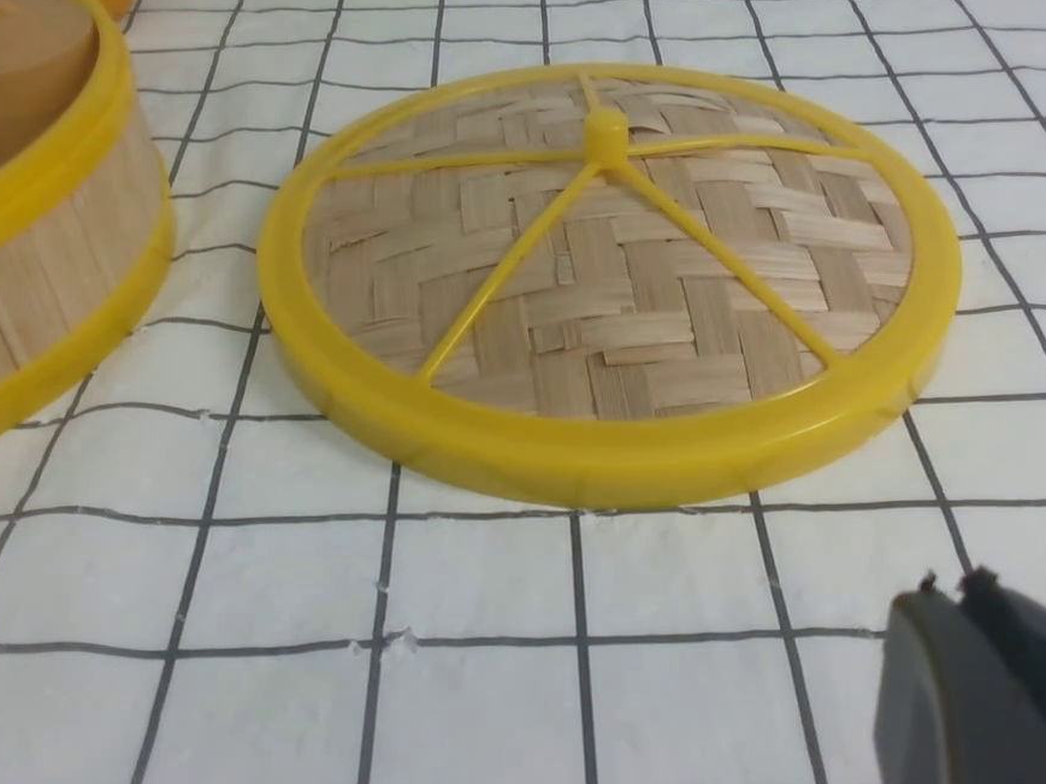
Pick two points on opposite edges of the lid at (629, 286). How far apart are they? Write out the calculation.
Real size ≈ 20.9 cm
Opposite edges: (260, 286), (961, 286)
Size in the image = 961 − 260 = 701 px
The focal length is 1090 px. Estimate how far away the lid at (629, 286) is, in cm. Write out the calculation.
Depth = focal length × real size ÷ size in the image = 1090 × 20.9 ÷ 701 = 32.5 cm
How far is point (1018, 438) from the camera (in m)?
0.30
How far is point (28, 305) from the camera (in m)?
0.30
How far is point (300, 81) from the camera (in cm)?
46.4
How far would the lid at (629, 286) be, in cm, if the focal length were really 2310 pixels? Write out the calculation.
Depth = focal length × real size ÷ size in the image = 2310 × 20.9 ÷ 701 = 68.9 cm
